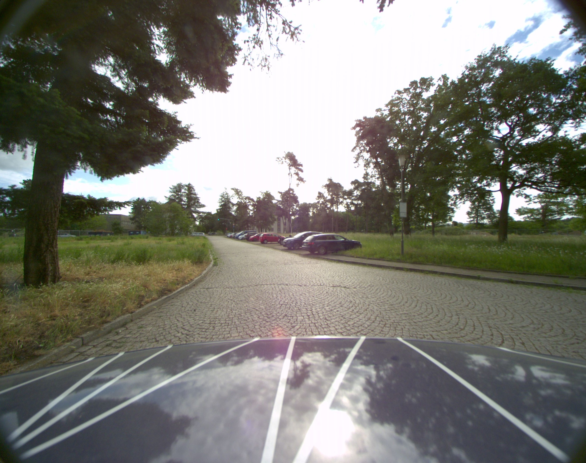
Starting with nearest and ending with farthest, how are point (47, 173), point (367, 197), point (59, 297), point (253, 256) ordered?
point (47, 173) < point (59, 297) < point (253, 256) < point (367, 197)

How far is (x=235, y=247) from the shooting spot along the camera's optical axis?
2181 cm

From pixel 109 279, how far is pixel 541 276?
13544 millimetres

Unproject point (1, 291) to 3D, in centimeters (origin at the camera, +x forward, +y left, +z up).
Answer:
(425, 603, -118)

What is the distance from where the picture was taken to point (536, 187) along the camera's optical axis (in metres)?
17.7

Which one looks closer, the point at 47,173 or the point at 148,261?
the point at 47,173

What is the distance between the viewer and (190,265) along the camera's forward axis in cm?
878

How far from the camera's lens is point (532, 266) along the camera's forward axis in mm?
7789

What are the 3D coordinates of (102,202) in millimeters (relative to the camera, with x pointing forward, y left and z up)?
(5553, 5178, 836)

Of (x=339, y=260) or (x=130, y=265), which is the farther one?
(x=339, y=260)

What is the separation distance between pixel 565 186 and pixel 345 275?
22.2 m

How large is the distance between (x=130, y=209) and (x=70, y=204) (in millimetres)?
1174

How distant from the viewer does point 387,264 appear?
10203 mm

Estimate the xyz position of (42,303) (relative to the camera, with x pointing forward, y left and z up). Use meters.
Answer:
(3.75, 4.58, -1.27)

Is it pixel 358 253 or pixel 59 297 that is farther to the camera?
pixel 358 253

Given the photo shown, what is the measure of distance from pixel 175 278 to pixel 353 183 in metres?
73.0

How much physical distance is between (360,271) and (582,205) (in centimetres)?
4620

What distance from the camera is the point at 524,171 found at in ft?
59.2

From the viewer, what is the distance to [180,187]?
7859cm

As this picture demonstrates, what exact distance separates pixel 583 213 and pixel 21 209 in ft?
188

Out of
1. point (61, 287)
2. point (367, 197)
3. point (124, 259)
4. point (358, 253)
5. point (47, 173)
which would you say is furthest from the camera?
point (367, 197)

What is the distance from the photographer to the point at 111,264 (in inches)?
328

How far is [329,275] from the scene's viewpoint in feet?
25.4
